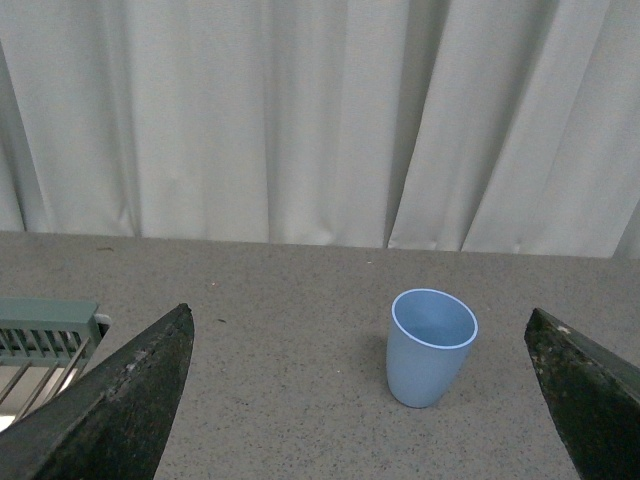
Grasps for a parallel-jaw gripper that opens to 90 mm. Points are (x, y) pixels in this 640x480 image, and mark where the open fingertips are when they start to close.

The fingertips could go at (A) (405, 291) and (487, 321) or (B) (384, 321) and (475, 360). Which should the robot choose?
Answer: B

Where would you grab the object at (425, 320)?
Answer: [[383, 322], [476, 353]]

